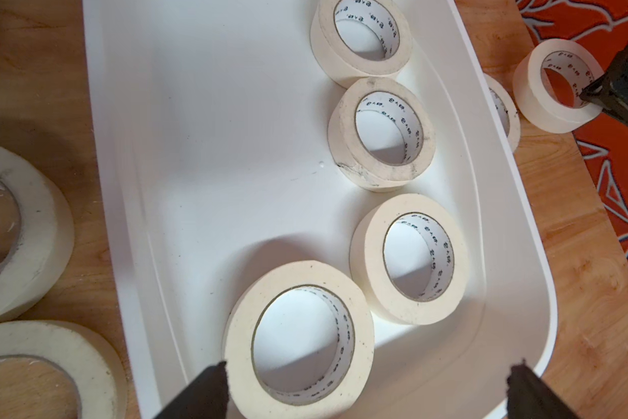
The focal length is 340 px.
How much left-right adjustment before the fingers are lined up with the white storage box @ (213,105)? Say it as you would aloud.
fourteen centimetres to the left

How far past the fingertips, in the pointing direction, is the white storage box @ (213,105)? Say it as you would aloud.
twenty-six centimetres

